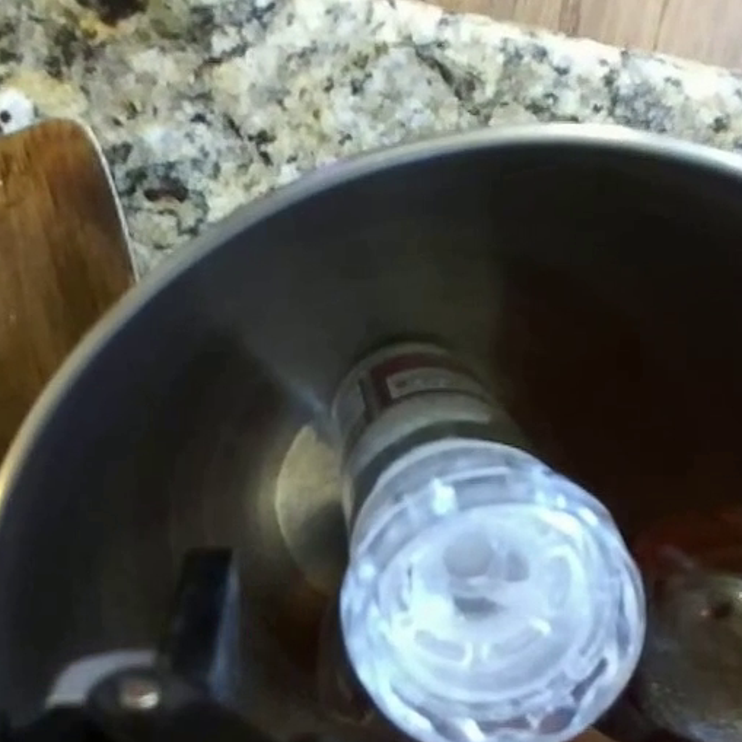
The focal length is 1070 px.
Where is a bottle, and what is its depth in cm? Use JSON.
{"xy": [491, 589], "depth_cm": 19.3}
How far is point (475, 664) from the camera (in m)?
0.187
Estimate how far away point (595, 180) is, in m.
0.186
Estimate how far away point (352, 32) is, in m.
0.275
